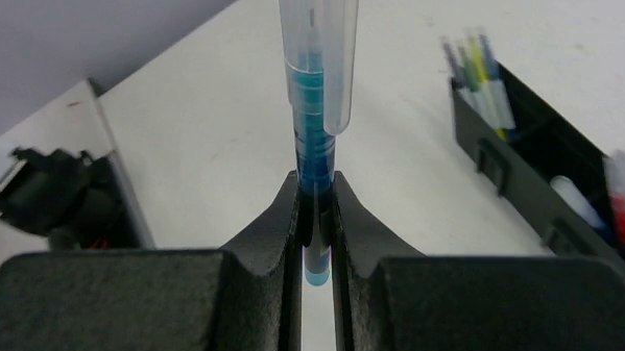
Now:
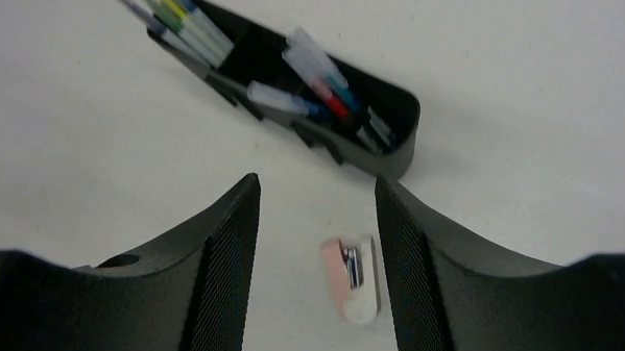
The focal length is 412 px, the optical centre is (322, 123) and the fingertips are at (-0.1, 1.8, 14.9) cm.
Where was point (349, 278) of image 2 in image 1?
out of view
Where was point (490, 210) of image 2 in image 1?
out of view
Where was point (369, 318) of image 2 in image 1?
out of view
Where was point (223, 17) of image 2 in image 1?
[529, 100]
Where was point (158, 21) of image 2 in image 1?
[463, 75]
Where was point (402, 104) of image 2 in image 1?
out of view
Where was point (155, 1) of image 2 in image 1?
[469, 60]
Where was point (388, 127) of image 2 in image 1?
out of view
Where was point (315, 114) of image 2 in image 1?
[602, 229]
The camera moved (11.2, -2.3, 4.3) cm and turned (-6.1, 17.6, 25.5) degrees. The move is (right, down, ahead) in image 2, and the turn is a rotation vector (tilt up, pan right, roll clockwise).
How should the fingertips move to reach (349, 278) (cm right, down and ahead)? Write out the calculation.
In image 1: out of view, so can't triangulate
Depth ≈ 31.3 cm
Right of the camera = (x - centre x) · depth / focal length = (349 - 322) · 31.3 / 412 = 2.1 cm
Down from the camera = (y - centre y) · depth / focal length = (278 - 123) · 31.3 / 412 = 11.8 cm
From the fingertips = (right, down, depth) - fingertips = (2.1, 11.8, 31.3) - (-0.1, 1.8, 14.9) = (2.2, 10.0, 16.4) cm
Would the fingertips close on that exact spot? no
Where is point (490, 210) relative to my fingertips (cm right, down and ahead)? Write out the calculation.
In image 1: out of view, so can't triangulate
Depth ≈ 33.0 cm
Right of the camera ≈ 13.6 cm
Down from the camera ≈ 7.1 cm
From the fingertips = (right, down, depth) - fingertips = (13.6, 7.1, 33.0) - (-0.1, 1.8, 14.9) = (13.7, 5.3, 18.1) cm
Would the fingertips close on that exact spot? no
